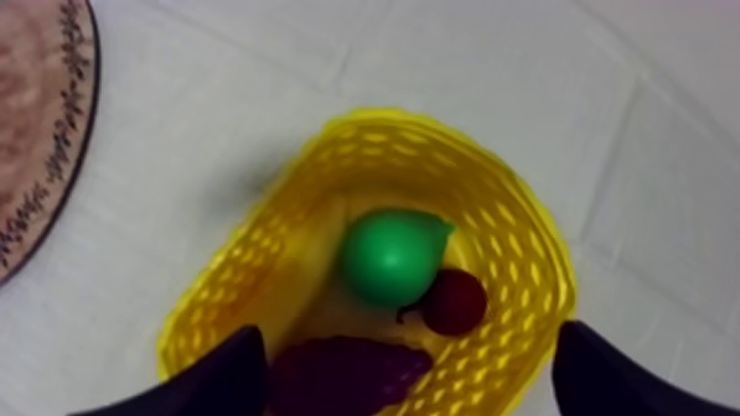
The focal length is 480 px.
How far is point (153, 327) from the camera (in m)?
0.29
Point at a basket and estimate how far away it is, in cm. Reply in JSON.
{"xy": [371, 123], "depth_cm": 23.4}
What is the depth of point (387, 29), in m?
0.34
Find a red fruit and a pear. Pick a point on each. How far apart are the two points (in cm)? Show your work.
Red fruit: pixel (455, 302), depth: about 31.1 cm
Pear: pixel (391, 254), depth: about 27.8 cm
Difference across the image: about 5.1 cm
Depth difference = 31.1 - 27.8 = 3.3 cm
Straight-line distance = sqrt(difference across the image^2 + depth difference^2) = sqrt(5.1^2 + 3.3^2) = 6.1 cm
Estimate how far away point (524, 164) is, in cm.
36.6
